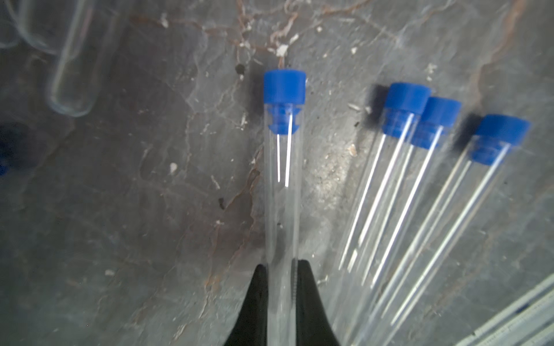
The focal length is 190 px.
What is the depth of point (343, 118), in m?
0.091
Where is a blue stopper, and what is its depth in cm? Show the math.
Location: (281, 92)
Edge pixels: (263, 86), (305, 87)
Apparent size = √((305 - 263)² + (87 - 86)²) = 42 px
Real size ≈ 1.6 cm
Distance = focal length · real size / apparent size = 190 · 1.6 / 42 = 7.2 cm
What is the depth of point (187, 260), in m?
0.107
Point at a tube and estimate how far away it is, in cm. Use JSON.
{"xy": [99, 19], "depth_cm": 7.5}
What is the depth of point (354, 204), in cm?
10.4
